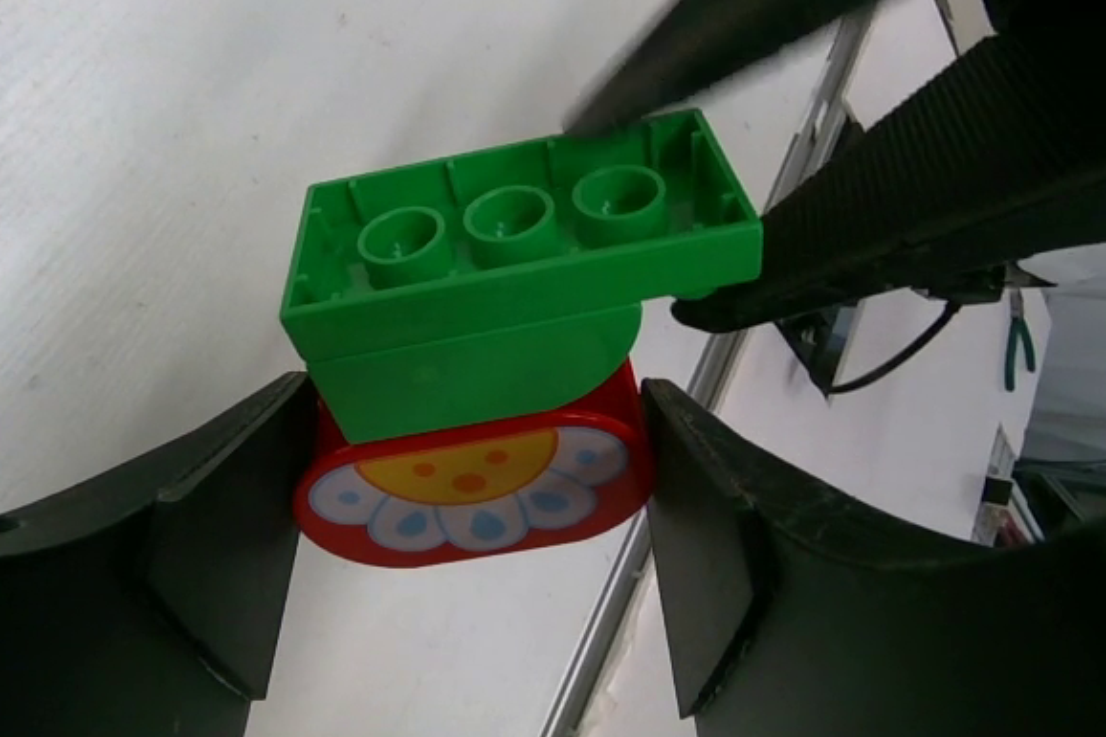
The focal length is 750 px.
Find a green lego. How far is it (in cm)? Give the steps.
Pixel: (469, 288)
Edges: (285, 327), (759, 229)
Apparent size = √((759 - 285)² + (327 - 229)²) = 484 px
Actual size ≈ 6.4 cm
Depth = focal length · actual size / apparent size = 750 · 6.4 / 484 = 9.9 cm
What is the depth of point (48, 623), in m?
0.062
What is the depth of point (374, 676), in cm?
33.2
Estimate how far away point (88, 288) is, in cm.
25.4
